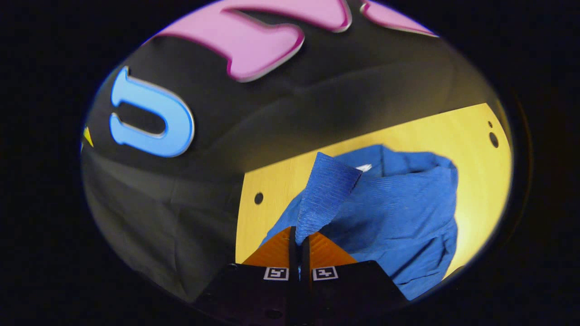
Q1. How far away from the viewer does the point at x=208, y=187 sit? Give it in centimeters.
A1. 68.9 centimeters

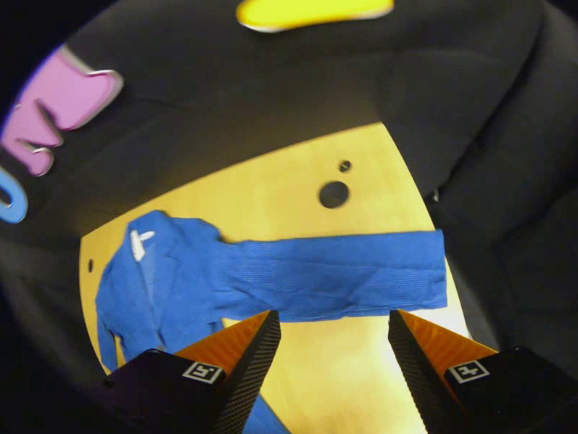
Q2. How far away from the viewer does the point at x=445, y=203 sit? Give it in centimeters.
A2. 72.7 centimeters

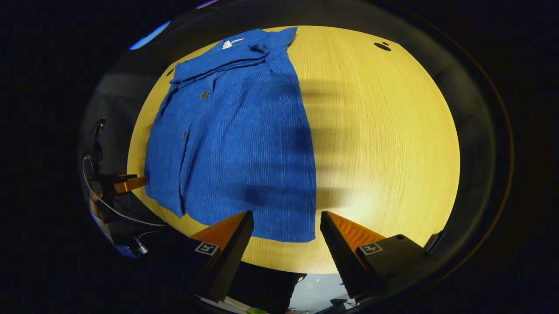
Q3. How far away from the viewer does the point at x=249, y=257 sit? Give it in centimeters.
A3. 18.2 centimeters

